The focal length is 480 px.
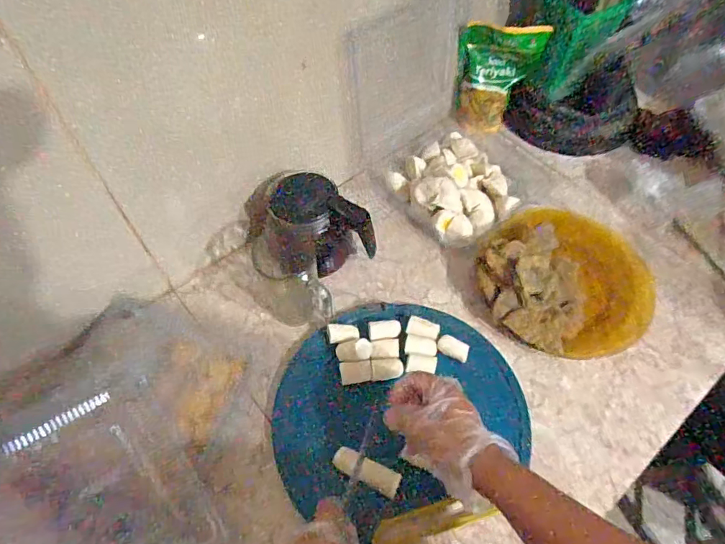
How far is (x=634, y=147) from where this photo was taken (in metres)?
0.810

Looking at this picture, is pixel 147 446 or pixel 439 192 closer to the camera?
pixel 147 446

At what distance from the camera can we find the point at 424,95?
0.793m

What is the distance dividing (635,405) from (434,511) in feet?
0.970

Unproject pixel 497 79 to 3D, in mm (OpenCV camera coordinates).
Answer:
(229, -327, 823)

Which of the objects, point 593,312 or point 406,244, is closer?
point 593,312

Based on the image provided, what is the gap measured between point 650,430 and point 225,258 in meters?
0.617

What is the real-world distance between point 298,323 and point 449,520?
307mm

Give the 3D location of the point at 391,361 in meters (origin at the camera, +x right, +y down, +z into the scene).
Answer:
(0.037, 0.114, 0.619)

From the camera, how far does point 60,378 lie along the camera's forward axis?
1.954ft

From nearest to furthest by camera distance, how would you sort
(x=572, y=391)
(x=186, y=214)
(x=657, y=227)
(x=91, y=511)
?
(x=91, y=511) < (x=572, y=391) < (x=186, y=214) < (x=657, y=227)

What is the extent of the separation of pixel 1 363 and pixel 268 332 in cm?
30.5

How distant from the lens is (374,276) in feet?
2.343

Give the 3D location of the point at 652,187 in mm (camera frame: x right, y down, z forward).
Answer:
(472, -137, 787)

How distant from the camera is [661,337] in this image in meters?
0.665

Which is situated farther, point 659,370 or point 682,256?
point 682,256

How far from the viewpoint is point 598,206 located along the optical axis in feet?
2.696

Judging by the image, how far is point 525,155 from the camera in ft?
2.832

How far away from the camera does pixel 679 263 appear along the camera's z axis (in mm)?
734

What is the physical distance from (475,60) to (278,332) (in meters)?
0.545

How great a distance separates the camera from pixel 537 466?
1.898 feet

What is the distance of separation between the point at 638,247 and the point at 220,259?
645 millimetres

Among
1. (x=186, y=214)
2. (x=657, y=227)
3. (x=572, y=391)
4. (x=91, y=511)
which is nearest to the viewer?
(x=91, y=511)
